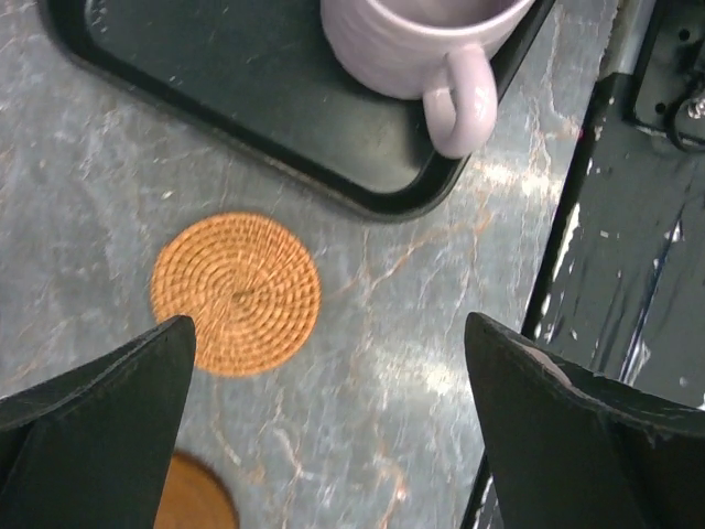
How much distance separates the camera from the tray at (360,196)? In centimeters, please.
about 26.7 cm
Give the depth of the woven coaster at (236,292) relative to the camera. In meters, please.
about 0.276 m
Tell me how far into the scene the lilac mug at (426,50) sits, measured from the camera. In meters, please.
about 0.200 m
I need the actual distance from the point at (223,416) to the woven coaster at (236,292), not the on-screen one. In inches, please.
about 3.1 in
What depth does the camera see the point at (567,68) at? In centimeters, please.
about 27.6 cm
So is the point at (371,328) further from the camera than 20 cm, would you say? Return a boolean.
true
